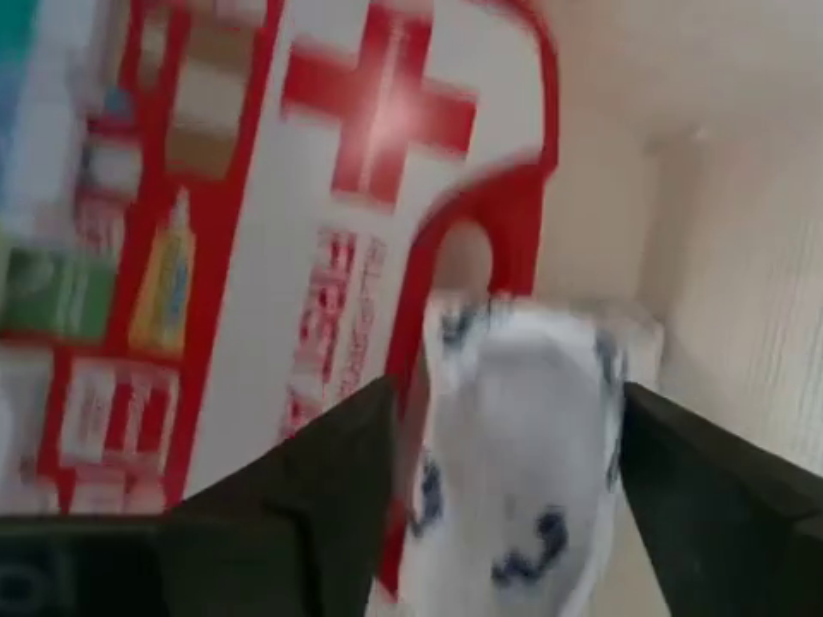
- the red first-aid pouch near column 391, row 119 approach depth from fingertips: 0.07 m
- the red first-aid pouch near column 391, row 119 side relative to gripper (left/right): Left
